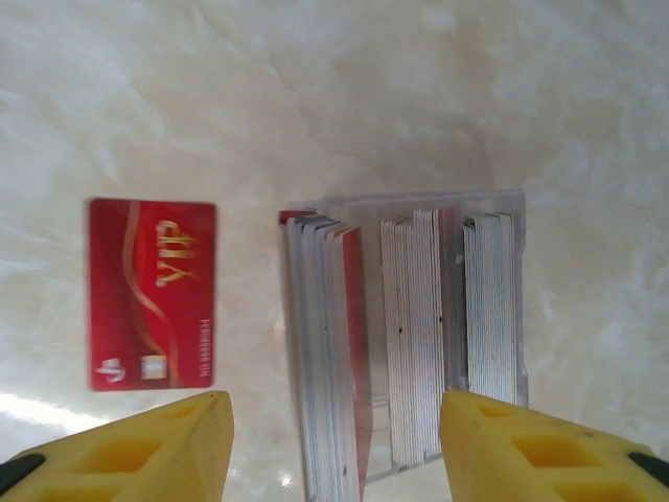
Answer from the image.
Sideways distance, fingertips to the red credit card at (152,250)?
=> 3.2 inches to the left.
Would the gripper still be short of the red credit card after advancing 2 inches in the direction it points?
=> Yes.
